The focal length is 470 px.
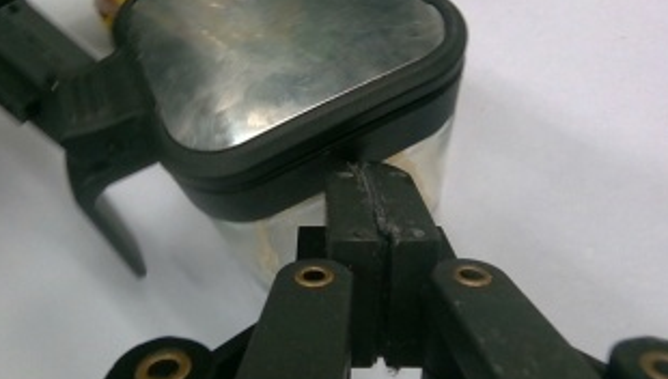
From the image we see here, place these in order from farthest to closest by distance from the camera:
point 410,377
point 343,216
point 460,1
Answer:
point 460,1, point 410,377, point 343,216

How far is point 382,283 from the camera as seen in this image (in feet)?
0.255

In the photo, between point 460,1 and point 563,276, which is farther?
point 460,1

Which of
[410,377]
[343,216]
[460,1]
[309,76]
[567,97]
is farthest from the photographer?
[460,1]

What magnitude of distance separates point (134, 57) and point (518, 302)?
0.091 m

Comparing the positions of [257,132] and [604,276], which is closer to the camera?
[257,132]

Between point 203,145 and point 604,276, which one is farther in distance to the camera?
point 604,276

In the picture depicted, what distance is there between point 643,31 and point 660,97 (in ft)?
0.131

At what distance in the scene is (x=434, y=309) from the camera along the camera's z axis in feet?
0.229

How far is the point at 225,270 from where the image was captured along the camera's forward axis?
17.4 centimetres

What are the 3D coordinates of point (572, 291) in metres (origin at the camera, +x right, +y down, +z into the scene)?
(0.078, 0.034, 0.156)

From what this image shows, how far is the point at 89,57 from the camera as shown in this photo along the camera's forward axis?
13.0 cm

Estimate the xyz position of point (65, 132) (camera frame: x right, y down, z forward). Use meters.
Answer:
(-0.068, -0.014, 0.117)

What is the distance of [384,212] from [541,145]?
129mm

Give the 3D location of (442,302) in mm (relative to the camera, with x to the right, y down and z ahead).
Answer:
(15, 16, 67)

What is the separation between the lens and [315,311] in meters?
0.062

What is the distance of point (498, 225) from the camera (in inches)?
6.74

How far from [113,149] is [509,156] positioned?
0.142 meters

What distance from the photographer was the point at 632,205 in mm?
169

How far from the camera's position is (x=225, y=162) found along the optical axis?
0.097 meters

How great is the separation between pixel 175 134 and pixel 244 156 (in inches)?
0.67

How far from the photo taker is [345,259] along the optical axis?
0.076 metres
